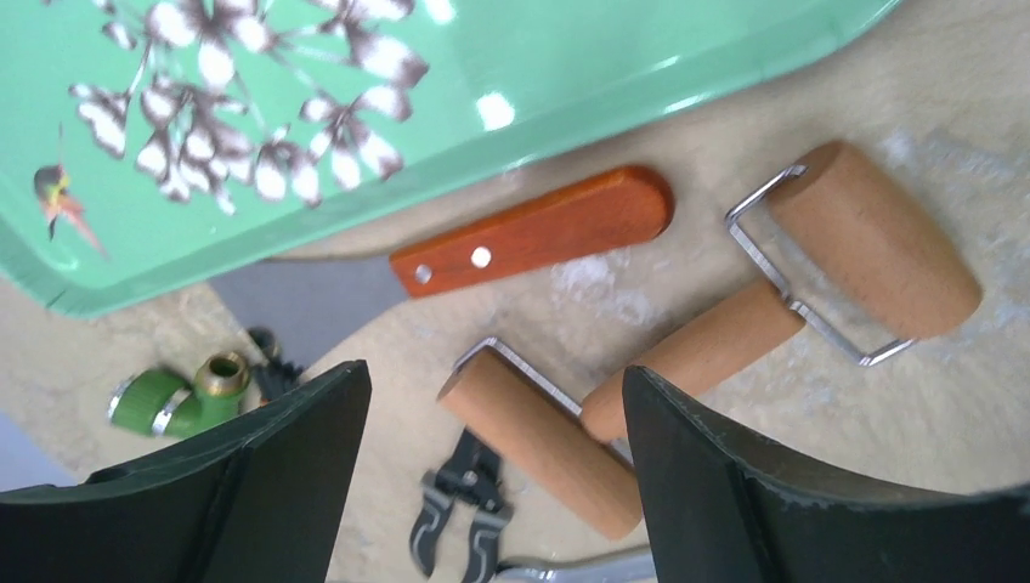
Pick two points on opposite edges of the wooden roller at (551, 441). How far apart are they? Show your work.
Physical size ~ 3.1 cm
Opposite edges: (526, 472), (571, 418)
Apparent size = sqrt((571 - 526)**2 + (472 - 418)**2) = 70 px
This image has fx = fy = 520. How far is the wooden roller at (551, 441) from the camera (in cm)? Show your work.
Distance from the camera = focal length * physical size / apparent size = 520 * 3.1 / 70 = 23.0 cm
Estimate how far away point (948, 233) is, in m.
0.16
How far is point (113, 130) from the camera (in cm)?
23.3
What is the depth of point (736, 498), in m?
0.07
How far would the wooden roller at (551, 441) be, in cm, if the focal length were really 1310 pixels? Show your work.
Distance from the camera = focal length * physical size / apparent size = 1310 * 3.1 / 70 = 58.0 cm
